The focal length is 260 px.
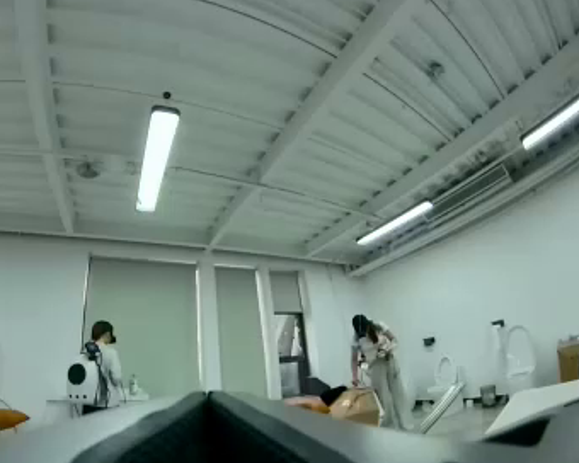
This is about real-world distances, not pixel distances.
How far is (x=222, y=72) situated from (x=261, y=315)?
122.83 inches

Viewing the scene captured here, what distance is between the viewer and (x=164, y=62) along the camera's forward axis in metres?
1.366

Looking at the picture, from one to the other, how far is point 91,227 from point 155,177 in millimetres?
1515

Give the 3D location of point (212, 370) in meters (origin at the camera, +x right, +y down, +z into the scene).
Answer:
(-0.891, 1.740, 2.815)

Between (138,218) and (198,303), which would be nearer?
(138,218)

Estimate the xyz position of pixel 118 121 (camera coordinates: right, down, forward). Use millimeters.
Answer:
(-1215, -888, 1601)

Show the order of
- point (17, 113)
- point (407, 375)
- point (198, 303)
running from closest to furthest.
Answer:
1. point (17, 113)
2. point (198, 303)
3. point (407, 375)

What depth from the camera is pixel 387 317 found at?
4.554m

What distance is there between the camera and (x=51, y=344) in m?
1.800

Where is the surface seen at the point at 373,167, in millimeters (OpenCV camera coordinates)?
(901, -675, 2831)

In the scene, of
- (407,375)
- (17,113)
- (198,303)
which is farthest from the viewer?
(407,375)

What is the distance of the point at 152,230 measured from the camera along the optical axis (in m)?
2.936

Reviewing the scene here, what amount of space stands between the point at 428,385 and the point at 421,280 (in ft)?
5.436

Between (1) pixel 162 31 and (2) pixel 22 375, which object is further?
(2) pixel 22 375

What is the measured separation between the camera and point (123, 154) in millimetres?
1882

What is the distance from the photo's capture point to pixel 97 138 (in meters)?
1.651

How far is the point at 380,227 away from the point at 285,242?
142.7 centimetres

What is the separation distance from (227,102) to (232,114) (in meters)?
0.111

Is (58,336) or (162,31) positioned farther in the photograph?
(58,336)

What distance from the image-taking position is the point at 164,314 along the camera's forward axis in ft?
9.391

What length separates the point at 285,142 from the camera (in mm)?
2117

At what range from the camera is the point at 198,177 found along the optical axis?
240.7cm

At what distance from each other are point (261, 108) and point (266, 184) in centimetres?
73.3
